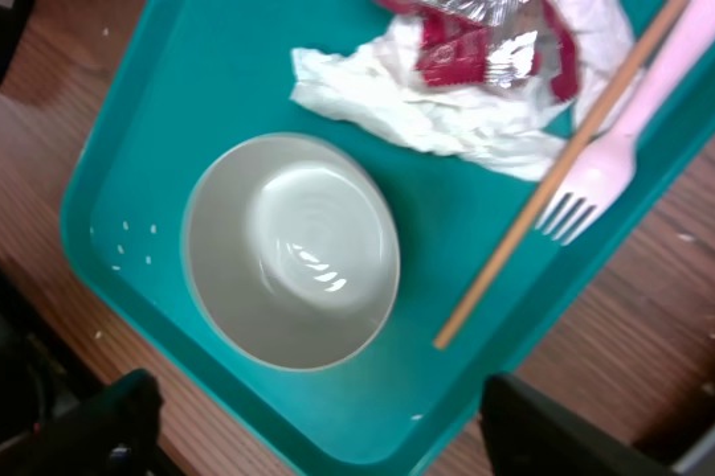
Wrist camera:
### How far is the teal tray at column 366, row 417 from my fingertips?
7.4 inches

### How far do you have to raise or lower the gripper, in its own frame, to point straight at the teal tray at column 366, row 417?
5.5 inches down

